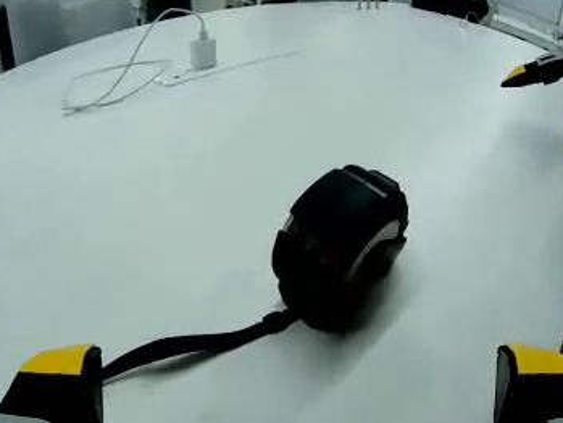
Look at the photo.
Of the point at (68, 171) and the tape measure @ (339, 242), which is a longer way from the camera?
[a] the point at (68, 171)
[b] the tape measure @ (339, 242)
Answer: a
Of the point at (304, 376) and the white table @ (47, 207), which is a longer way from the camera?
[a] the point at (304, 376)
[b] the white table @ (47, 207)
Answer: b
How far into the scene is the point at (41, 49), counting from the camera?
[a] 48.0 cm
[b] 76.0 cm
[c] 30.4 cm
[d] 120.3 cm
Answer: b
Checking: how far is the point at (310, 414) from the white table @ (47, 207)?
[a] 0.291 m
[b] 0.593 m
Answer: a
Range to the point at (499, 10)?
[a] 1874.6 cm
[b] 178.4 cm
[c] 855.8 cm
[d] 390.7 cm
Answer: d
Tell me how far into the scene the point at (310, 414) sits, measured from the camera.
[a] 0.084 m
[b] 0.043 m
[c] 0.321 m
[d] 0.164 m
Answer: d
